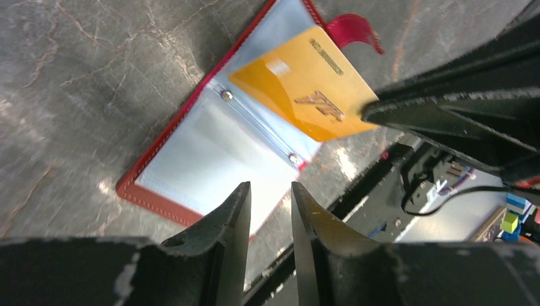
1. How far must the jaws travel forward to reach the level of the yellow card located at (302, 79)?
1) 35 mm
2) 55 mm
1
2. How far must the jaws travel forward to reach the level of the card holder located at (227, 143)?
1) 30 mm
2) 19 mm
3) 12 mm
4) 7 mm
1
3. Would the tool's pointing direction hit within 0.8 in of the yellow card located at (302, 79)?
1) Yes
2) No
2
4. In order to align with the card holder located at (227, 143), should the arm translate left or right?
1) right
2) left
2
